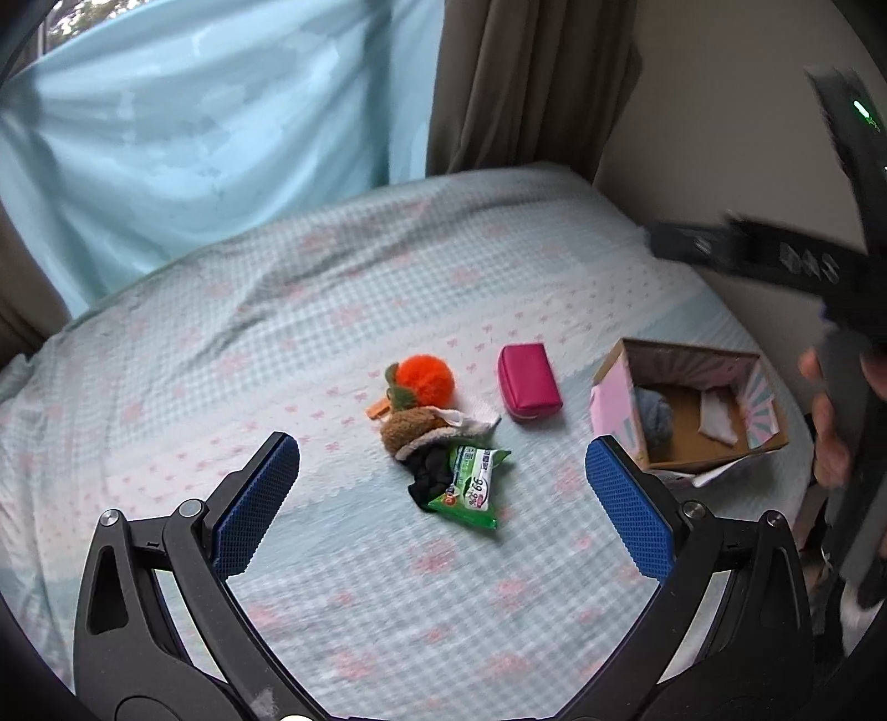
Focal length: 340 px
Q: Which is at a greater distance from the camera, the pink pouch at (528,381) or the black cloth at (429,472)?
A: the pink pouch
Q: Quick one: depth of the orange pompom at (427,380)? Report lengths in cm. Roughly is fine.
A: 39 centimeters
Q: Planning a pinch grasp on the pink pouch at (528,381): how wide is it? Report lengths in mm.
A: 72 millimeters
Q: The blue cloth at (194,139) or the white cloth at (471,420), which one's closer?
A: the white cloth
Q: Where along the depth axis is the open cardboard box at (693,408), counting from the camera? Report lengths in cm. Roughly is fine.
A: 44 centimeters
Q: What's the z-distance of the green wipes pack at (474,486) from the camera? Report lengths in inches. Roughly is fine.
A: 13 inches
